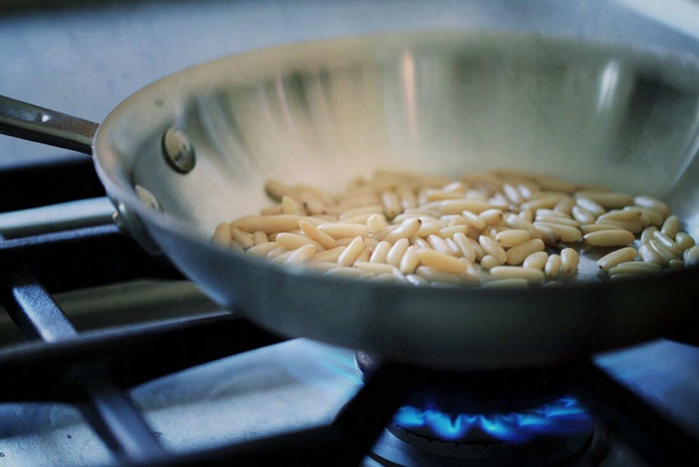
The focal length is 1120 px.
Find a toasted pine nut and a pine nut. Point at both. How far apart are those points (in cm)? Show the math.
Toasted pine nut: at (267, 223), depth ≈ 30.2 cm
Pine nut: at (518, 273), depth ≈ 28.5 cm
Gap in the image plane ≈ 6.6 cm
Depth gap = 30.2 - 28.5 = 1.7 cm
Total distance = sqrt(gap in the image plane^2 + depth gap^2) = sqrt(6.6^2 + 1.7^2) = 6.8 cm
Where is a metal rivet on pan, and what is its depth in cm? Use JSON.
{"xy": [178, 151], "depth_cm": 30.5}
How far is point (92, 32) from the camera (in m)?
0.381
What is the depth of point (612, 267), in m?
0.291
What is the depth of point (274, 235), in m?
0.304
